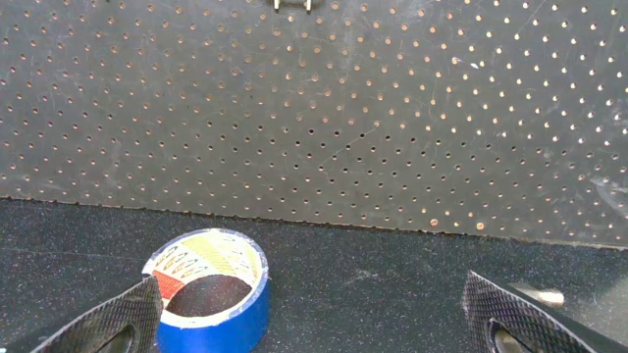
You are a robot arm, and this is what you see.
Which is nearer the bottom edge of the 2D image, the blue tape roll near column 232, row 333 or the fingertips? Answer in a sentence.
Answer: The blue tape roll near column 232, row 333 is closer to the bottom edge than the fingertips.
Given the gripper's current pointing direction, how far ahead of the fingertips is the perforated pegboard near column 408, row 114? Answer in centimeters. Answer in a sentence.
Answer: Moving straight along its axis, the tool tip reaches the level of the perforated pegboard near column 408, row 114 after 23.2 cm.
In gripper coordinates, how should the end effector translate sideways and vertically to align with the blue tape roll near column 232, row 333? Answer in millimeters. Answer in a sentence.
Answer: In the tool frame, pointing the fingers straight at the blue tape roll near column 232, row 333 calls for a shift of 54 mm left and 115 mm down.
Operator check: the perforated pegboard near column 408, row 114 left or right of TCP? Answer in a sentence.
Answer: With the gripper as reference, the perforated pegboard near column 408, row 114 sits to the right.
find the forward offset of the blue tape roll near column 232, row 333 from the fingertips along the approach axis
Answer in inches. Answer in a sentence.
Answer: In the pointing direction, the distance still to close between the jaws and the blue tape roll near column 232, row 333 is 2.5 in.
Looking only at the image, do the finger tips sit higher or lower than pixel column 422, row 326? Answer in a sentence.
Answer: The finger tips are higher in the image.
